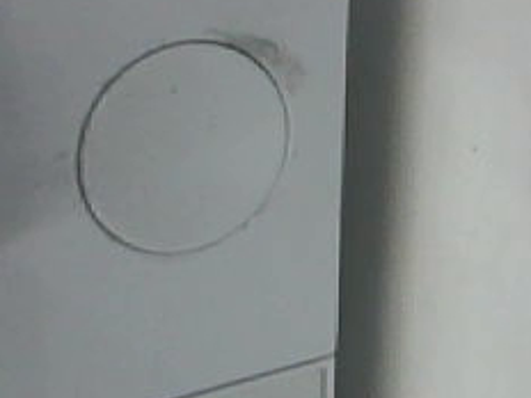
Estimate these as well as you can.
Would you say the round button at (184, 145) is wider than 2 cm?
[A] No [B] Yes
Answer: B
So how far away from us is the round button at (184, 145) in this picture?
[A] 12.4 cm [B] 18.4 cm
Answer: B
